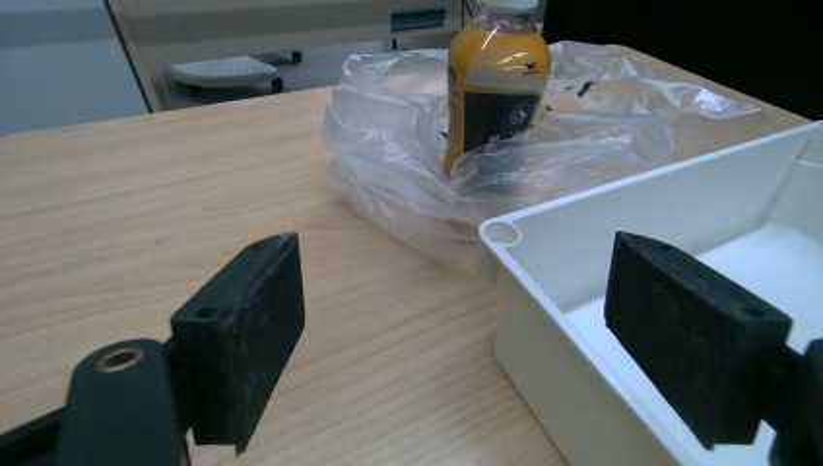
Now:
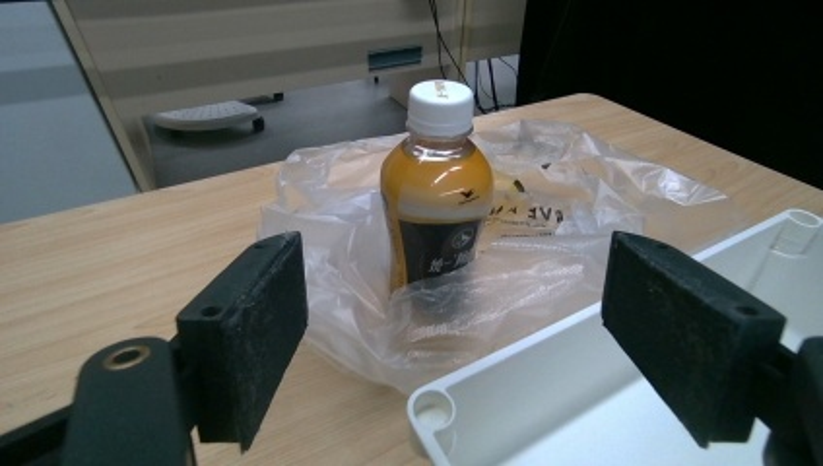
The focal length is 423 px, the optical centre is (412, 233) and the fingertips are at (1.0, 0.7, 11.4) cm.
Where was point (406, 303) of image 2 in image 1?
[471, 163]
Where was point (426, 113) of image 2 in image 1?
out of view
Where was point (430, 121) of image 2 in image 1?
out of view
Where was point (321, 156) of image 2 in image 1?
[375, 63]
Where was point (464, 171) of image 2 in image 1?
[529, 45]
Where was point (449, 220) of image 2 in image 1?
[512, 90]
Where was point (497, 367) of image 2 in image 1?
[556, 211]
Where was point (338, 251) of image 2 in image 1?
[402, 130]
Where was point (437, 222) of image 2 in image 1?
[501, 92]
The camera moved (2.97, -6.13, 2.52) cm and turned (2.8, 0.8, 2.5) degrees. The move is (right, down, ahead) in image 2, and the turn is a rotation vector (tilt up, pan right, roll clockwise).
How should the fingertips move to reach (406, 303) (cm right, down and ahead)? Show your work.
In image 1: (471, 163)
Lens distortion: small
Corrected for the turn = (471, 163) rotated by (-2.8, -0.8, -2.5) degrees = (462, 182)
Shift in y = 182 - 303 = -121 px
Pixels from centre = 182 - 233 = -51 px
Depth = (focal length · move down - pixels from centre · move ahead) / shift = (423 · (-6.13) - (-51) · 2.52) / (-121) = (-2592.99 - (-128.52)) / (-121) = -2464.47 / (-121) = 20.4 cm
Right of the camera = (x - centre x) · depth / focal length = (406 - 412) · 20.4 / 423 = -0.3 cm
Down from the camera = (y - centre y) · depth / focal length = (303 - 233) · 20.4 / 423 = 3.4 cm
From the fingertips = (right, down, depth) - fingertips = (-0.3, 3.4, 20.4) - (1.0, 0.7, 11.4) = (-1.3, 2.7, 9.0) cm
If I closed now, would that point be between the fingertips? no
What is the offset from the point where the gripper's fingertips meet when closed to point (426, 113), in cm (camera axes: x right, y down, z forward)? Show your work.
In image 1: out of view, so can't triangulate
Depth by eye ≈ 18.7 cm
Right of the camera = (x - centre x) · depth / focal length = (426 - 412) · 18.7 / 423 = 0.6 cm
Down from the camera = (y - centre y) · depth / focal length = (113 - 233) · 18.7 / 423 = -5.3 cm
From the fingertips = (right, down, depth) - fingertips = (0.6, -5.3, 18.7) - (1.0, 0.7, 11.4) = (-0.4, -6.0, 7.3) cm
If I closed now, would that point be between the fingertips? no
